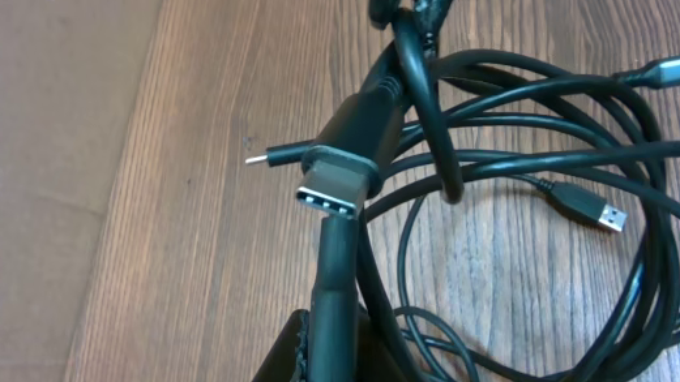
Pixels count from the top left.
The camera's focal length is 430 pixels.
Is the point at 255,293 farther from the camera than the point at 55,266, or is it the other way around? The point at 55,266.
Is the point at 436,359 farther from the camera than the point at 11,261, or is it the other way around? The point at 11,261.
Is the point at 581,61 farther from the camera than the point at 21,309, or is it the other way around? The point at 21,309.
